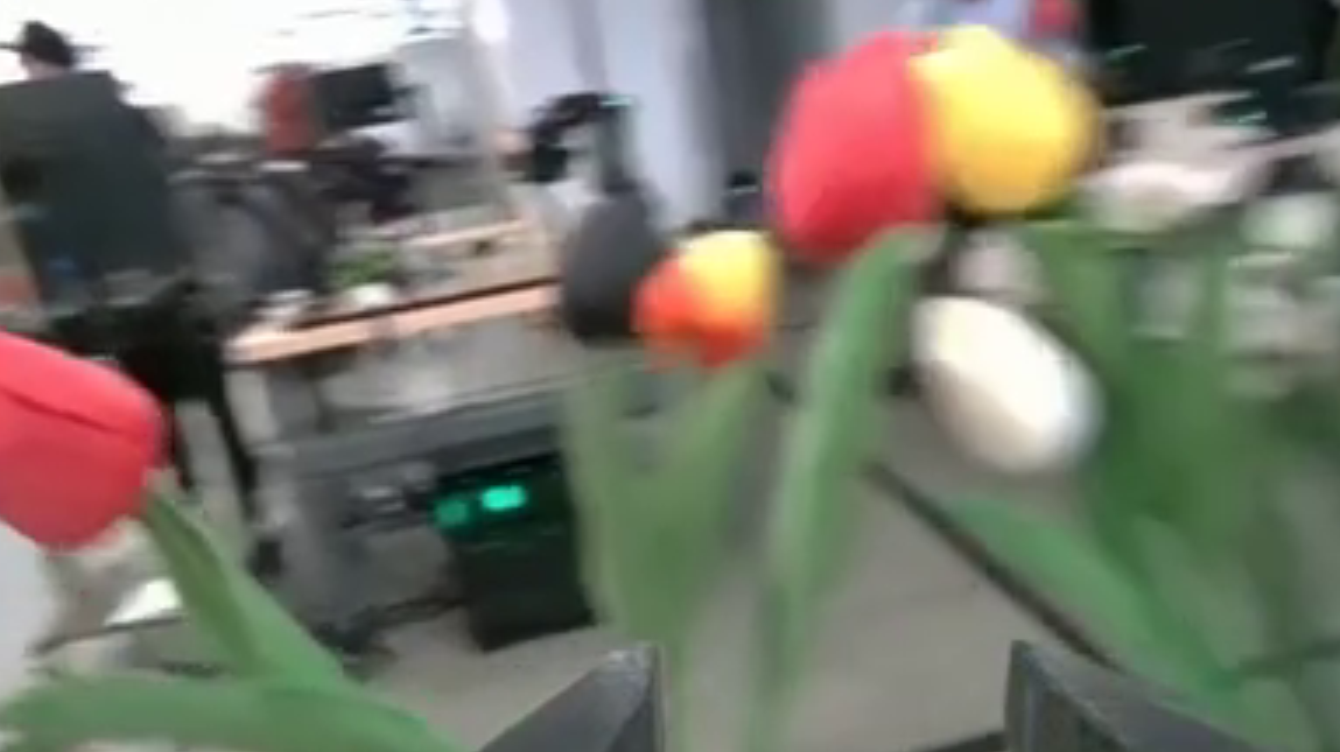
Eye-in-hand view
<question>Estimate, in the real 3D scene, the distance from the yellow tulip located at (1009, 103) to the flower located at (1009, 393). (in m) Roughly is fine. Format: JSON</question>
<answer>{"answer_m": 0.07}</answer>
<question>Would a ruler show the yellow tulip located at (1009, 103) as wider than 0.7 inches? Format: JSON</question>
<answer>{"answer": true}</answer>
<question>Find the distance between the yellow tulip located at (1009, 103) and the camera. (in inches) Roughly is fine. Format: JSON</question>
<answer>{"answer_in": 10}</answer>
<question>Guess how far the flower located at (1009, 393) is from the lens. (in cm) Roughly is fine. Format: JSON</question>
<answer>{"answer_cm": 27}</answer>
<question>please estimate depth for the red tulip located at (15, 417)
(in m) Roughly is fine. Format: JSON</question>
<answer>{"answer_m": 0.20}</answer>
